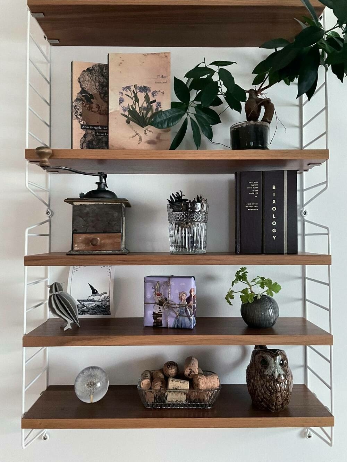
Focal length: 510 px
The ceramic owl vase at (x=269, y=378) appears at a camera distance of 103 centimeters.
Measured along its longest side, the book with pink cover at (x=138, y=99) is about 20 centimeters.
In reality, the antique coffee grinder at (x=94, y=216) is 13 centimeters wide.
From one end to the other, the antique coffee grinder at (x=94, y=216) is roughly 26 centimeters.
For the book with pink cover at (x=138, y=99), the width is 13 centimeters.
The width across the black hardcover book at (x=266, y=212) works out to 13 centimeters.
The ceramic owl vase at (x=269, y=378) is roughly 9 centimeters across.
